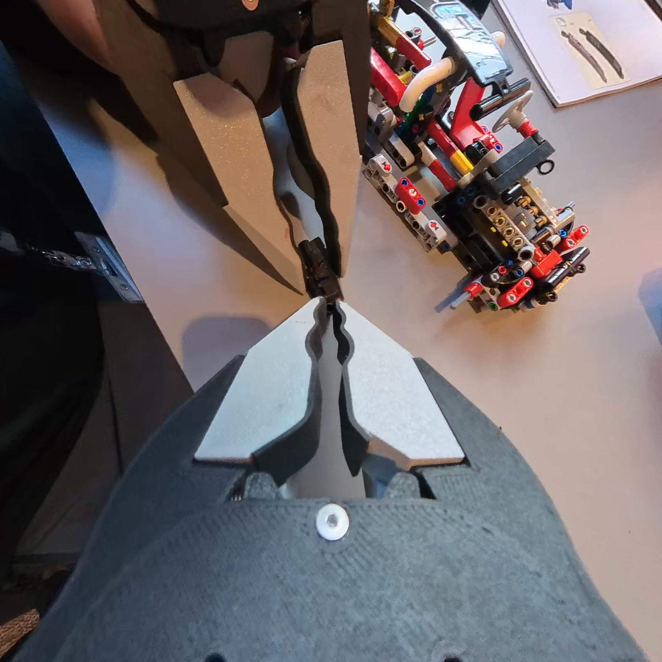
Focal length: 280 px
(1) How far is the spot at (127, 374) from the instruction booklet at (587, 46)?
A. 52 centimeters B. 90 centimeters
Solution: A
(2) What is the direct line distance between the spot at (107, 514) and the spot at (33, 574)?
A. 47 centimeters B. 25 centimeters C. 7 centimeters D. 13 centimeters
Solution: B
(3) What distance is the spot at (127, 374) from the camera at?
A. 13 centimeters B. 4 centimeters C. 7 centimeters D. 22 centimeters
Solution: D
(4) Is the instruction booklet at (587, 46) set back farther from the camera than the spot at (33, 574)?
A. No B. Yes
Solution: B
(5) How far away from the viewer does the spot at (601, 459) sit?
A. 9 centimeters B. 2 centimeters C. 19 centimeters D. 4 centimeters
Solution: C
